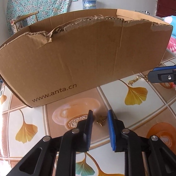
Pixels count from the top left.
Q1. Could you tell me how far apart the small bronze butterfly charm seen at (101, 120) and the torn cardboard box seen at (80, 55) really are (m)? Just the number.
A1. 0.087

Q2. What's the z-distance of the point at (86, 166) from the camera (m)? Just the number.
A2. 0.084

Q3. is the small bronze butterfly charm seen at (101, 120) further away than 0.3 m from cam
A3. no

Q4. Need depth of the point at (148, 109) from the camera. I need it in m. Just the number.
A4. 0.120

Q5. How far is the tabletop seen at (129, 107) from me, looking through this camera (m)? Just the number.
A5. 0.128

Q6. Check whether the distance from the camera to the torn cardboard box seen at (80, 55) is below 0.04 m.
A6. no

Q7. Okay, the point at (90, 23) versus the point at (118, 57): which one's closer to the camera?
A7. point at (90, 23)

